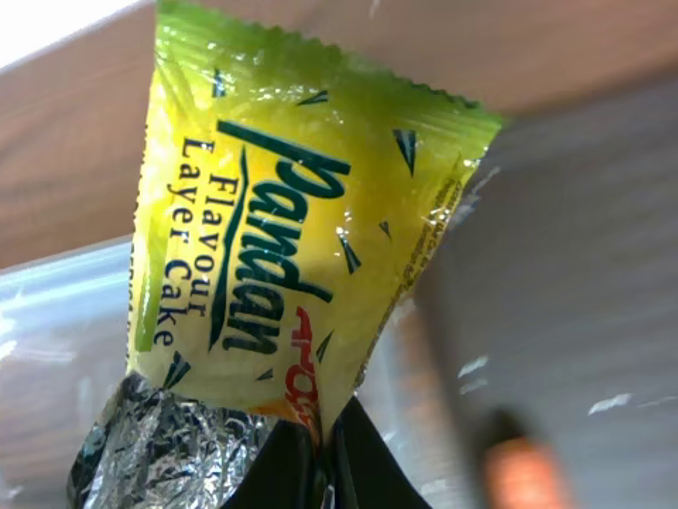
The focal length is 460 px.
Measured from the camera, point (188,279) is 0.074m away.
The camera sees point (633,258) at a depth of 0.234m.
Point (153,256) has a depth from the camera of 0.075m.
